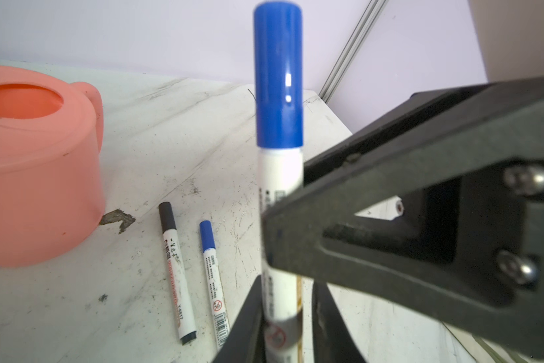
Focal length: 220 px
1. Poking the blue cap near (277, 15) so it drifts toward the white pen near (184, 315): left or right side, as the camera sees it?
right
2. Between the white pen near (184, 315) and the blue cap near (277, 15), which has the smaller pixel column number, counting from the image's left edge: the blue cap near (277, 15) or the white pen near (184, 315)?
the white pen
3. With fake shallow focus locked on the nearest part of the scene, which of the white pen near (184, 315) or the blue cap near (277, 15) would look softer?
the white pen
